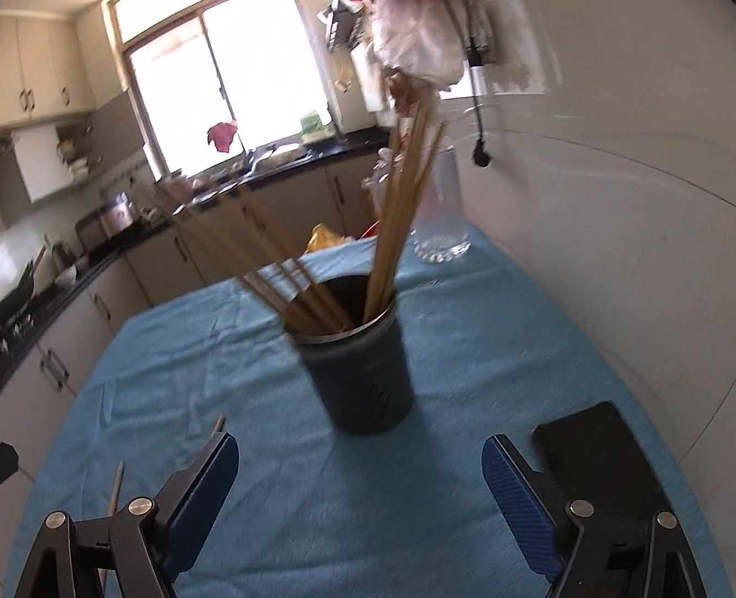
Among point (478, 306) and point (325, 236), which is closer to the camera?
point (478, 306)

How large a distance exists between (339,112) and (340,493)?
1.884 metres

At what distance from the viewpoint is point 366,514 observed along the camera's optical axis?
0.618 feet

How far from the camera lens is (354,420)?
9.33 inches

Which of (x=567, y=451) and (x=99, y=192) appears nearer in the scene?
(x=567, y=451)

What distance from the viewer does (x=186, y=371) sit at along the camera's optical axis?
0.375 meters

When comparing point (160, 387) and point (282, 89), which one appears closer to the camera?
point (160, 387)

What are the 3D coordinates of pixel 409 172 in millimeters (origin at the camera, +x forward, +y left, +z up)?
(191, -25, 76)

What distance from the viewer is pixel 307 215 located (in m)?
1.458

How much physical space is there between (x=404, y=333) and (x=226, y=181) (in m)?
1.816

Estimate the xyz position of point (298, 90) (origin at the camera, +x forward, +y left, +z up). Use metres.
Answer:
(1.674, 0.389, 1.234)

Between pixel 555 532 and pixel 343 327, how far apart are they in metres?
0.209

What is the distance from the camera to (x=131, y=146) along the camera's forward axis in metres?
1.565

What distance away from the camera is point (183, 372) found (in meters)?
0.378

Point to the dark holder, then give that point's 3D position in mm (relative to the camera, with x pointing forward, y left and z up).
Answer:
[361,371], at (210, 4, -46)

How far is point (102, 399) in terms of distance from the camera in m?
0.368

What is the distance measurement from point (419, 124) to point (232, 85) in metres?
2.032

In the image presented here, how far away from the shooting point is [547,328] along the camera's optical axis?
0.975ft
